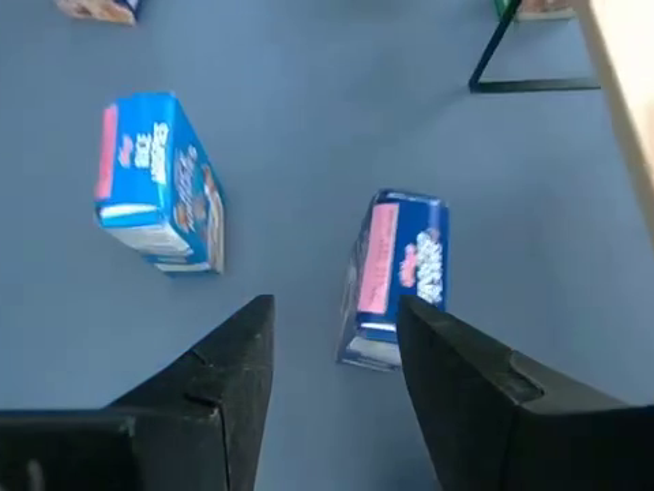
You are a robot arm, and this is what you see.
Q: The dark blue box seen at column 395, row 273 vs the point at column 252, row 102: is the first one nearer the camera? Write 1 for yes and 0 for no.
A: 1
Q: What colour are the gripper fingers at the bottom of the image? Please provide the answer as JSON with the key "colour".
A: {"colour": "black"}
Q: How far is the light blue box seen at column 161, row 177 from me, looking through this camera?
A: 0.220 m
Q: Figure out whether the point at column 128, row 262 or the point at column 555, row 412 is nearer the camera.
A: the point at column 555, row 412
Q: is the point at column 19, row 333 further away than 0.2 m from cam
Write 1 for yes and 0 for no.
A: 1
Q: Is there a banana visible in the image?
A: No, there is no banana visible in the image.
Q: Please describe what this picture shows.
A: The picture shows two blue packages with pink panels on a blue-grey surface, with black gripper fingers in the foreground and parts of other objects at the top and right edges.
